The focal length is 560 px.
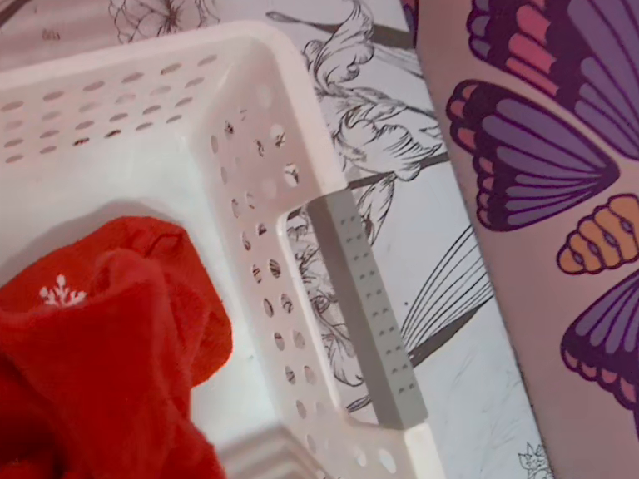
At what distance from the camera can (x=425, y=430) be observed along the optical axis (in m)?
0.212

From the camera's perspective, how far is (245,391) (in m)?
0.267

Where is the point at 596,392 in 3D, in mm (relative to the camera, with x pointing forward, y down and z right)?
(371, 79, 139)

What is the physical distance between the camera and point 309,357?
242mm

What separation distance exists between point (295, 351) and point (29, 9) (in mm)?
196

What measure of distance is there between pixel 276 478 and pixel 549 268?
196 mm

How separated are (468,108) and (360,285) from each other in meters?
0.215

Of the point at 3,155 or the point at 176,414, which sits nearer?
the point at 176,414

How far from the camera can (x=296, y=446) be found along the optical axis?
0.269 metres

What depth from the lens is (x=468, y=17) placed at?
1.240 ft

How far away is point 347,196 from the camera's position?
0.700 feet

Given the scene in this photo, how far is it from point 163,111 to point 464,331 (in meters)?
0.195

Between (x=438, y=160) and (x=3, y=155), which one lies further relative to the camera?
(x=438, y=160)

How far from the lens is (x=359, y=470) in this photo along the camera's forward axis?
234mm

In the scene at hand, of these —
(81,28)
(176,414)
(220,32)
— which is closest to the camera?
(176,414)

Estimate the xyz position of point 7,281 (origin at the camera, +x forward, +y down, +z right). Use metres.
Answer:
(0.208, 0.016, -0.127)

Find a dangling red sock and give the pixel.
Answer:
[18, 435]

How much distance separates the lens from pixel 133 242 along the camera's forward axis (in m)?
0.240
